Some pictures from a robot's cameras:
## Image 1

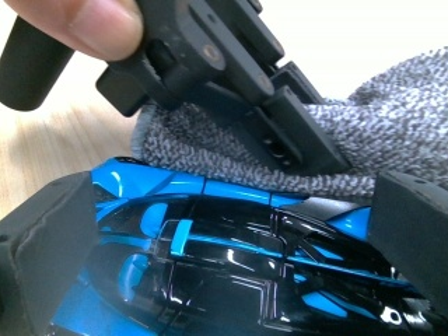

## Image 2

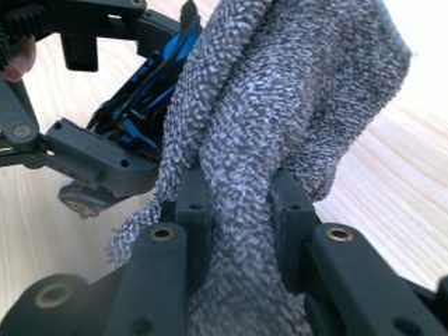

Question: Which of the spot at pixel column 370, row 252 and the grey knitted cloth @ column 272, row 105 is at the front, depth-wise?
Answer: The spot at pixel column 370, row 252.

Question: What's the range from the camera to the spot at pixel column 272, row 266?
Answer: 8.1 centimetres.

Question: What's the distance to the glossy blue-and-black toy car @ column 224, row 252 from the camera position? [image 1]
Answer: 8.6 centimetres.

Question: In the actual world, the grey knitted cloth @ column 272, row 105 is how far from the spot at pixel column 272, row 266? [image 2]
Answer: 4.5 centimetres.

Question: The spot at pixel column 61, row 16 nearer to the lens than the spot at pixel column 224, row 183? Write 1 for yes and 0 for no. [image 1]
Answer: 1

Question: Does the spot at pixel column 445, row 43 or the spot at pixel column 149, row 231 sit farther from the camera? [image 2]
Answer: The spot at pixel column 445, row 43.

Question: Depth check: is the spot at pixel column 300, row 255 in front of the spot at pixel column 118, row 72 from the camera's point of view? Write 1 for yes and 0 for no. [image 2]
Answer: 1

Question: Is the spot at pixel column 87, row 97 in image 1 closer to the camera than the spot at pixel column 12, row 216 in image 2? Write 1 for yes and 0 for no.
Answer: 1

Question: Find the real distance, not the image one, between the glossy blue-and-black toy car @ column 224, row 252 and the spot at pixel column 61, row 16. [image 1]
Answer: 7.1 centimetres.

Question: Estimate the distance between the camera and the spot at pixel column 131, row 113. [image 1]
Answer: 11.2 centimetres.

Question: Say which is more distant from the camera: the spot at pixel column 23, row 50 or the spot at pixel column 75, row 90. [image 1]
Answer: The spot at pixel column 75, row 90.

